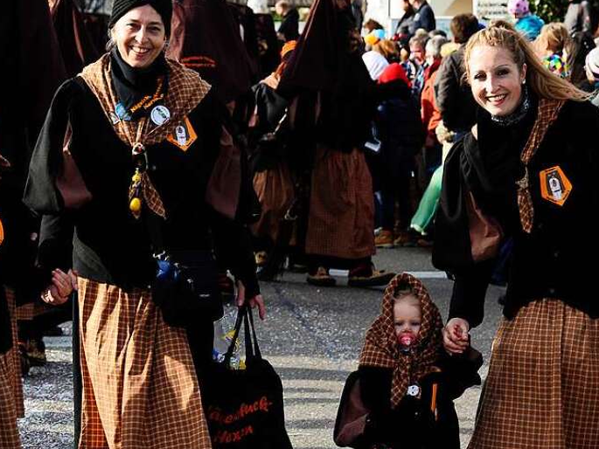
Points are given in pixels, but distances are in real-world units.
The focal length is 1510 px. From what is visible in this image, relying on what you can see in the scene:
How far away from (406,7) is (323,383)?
42.6ft

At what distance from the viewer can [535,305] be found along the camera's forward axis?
5100 mm

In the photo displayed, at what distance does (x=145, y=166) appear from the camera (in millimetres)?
4969

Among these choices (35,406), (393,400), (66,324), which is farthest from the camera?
(66,324)

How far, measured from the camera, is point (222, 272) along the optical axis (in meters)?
5.34

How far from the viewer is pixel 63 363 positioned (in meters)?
8.59

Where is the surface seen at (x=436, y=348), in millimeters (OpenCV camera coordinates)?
(462, 420, 5106)

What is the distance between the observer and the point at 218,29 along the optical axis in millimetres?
10358

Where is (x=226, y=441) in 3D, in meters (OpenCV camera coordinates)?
(-0.25, 0.74, 5.12)

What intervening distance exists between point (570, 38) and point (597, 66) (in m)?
1.89

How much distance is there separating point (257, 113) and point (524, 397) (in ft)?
22.7

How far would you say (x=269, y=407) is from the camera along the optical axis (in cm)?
516

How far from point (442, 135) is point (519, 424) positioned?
7819 mm

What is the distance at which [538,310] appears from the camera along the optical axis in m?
5.10

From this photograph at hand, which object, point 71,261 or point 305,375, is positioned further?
point 305,375

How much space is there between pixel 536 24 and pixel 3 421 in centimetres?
913

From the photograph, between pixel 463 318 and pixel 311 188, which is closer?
pixel 463 318

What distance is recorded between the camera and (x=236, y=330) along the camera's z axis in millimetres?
5320

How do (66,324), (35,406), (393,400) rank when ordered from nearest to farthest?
1. (393,400)
2. (35,406)
3. (66,324)

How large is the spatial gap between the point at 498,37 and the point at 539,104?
10.4 inches

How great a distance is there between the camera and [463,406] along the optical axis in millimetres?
7646

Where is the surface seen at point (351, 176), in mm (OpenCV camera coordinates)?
(394, -358, 11420)

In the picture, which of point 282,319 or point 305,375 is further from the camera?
point 282,319
